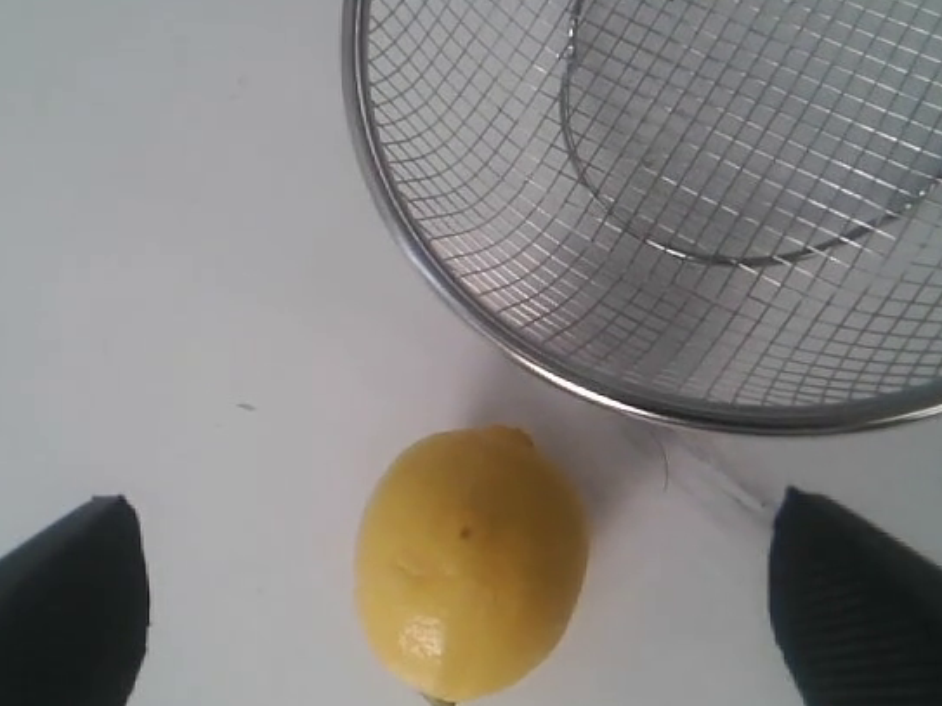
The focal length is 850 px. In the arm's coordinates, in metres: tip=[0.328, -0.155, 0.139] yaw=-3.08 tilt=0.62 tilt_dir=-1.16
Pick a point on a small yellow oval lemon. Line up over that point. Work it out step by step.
Small yellow oval lemon: at (472, 564)
Where the gripper would land: (539, 541)
Gap right in the picture ~ -0.014 m
Gap up in the picture ~ -0.005 m
Picture right, in the arm's axes = (cos(yaw), sin(yaw)) = (cos(-3.08), sin(-3.08)) = (-0.998, -0.062)
Picture up, in the arm's axes = (-sin(yaw), cos(yaw)) = (0.062, -0.998)
Move = gap right * picture right + gap up * picture up = -0.014 * (-0.998, -0.062) + (-0.005) * (0.062, -0.998) = (0.014, 0.006) m
Goal = tip + move = (0.328, -0.155) + (0.014, 0.006) = (0.342, -0.149) m
Length of the move = sqrt(0.014**2 + 0.006**2) = 0.015 m
Lined up to begin with (within 0.02 m)? 0.015 < 0.02, so yes
